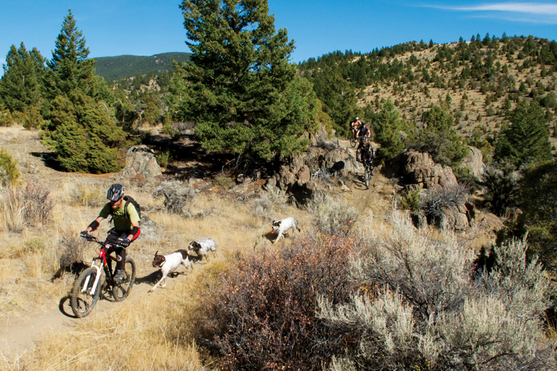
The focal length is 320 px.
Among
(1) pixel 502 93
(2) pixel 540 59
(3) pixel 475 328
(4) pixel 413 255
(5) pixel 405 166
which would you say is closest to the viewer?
(3) pixel 475 328

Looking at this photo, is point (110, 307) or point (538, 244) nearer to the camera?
point (110, 307)

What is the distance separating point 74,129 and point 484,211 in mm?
19844

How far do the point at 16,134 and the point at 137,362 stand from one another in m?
24.2

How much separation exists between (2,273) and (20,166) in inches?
471

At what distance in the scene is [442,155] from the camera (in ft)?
53.0

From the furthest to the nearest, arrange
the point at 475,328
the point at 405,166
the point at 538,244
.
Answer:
the point at 405,166, the point at 538,244, the point at 475,328

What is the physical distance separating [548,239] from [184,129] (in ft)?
82.3

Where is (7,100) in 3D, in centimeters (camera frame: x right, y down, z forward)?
(-2794, -877, 3273)

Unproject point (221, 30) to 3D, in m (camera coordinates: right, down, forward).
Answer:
(-2.85, -7.76, 15.93)

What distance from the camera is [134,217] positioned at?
461cm

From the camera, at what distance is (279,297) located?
12.3ft

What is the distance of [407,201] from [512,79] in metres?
61.6

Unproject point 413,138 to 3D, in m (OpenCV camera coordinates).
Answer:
(8.42, -2.96, 20.03)

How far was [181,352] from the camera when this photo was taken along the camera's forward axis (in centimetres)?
387

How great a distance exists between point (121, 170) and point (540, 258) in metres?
17.2

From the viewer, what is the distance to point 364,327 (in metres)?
3.01

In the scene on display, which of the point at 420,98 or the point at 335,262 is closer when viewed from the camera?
the point at 335,262

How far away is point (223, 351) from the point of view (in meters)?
3.56

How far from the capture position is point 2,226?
671 cm

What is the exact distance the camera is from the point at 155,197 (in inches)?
497

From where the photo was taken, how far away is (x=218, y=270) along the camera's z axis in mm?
6330

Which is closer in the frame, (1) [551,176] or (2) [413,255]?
(2) [413,255]
